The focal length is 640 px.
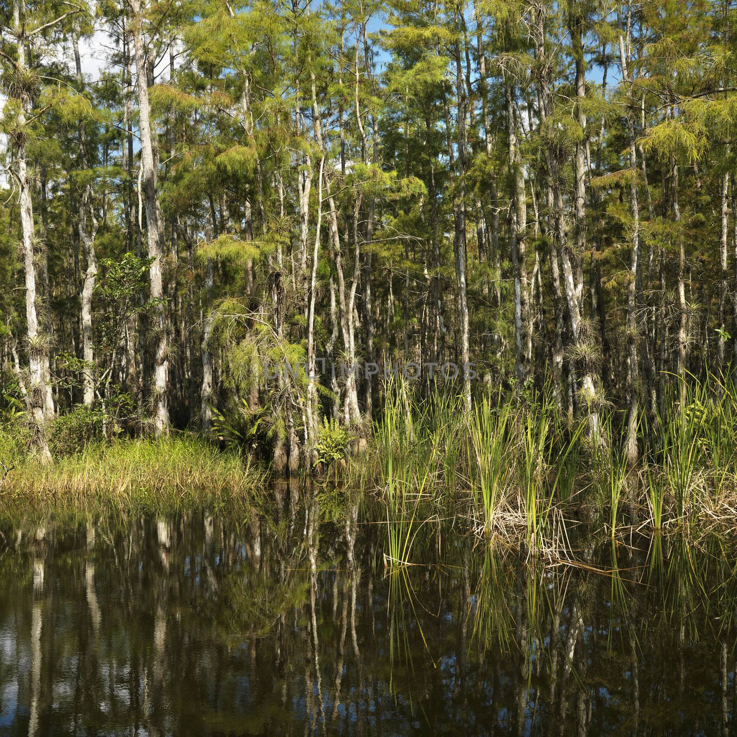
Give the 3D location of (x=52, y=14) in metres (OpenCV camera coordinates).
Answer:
(-7.89, -8.86, 16.09)

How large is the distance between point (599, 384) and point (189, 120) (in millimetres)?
13991

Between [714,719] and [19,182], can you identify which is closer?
[714,719]

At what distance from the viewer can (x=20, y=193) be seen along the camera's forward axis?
36.0 ft

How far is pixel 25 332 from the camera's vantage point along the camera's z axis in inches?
1013

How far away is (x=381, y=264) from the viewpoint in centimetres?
1973

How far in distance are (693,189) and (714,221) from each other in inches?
51.0

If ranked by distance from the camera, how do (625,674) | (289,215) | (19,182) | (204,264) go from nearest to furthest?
(625,674) → (19,182) → (289,215) → (204,264)

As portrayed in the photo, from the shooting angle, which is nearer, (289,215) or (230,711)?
(230,711)

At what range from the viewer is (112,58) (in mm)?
19344

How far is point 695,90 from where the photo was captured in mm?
10883

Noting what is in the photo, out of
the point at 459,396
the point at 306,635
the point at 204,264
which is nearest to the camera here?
the point at 306,635

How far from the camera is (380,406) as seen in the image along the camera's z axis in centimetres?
2197

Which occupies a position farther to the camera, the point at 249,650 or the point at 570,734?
the point at 249,650

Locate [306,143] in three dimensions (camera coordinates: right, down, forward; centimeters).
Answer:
(-118, -423, 1214)

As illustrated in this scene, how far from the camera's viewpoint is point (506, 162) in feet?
48.1

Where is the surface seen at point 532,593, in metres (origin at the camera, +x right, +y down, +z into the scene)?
(1.33, 1.82, 5.21)

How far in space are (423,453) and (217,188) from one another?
8.80 meters

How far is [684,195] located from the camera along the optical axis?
17.8 m

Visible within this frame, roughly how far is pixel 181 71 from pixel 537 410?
12284mm

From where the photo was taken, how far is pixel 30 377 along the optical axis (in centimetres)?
1170

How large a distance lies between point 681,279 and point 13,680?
44.8ft

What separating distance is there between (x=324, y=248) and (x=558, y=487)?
43.6 feet
